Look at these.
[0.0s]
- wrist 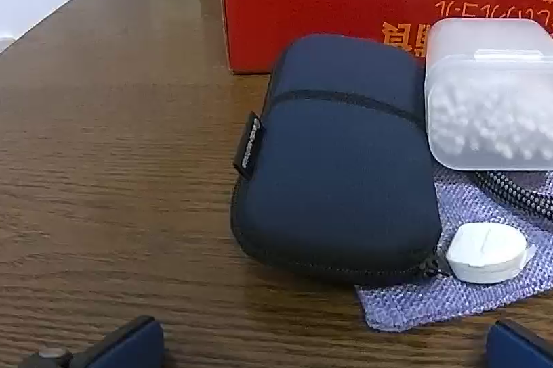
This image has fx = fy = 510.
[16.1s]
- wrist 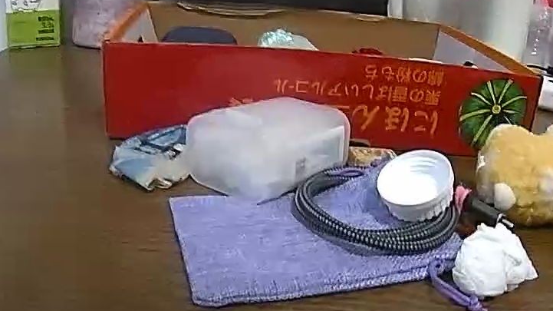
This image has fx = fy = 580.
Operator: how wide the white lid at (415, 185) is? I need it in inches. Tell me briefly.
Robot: The estimated width of the white lid at (415, 185) is 1.6 inches.
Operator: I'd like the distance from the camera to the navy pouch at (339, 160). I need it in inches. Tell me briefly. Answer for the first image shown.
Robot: Measured from the camera, the navy pouch at (339, 160) is 6.9 inches away.
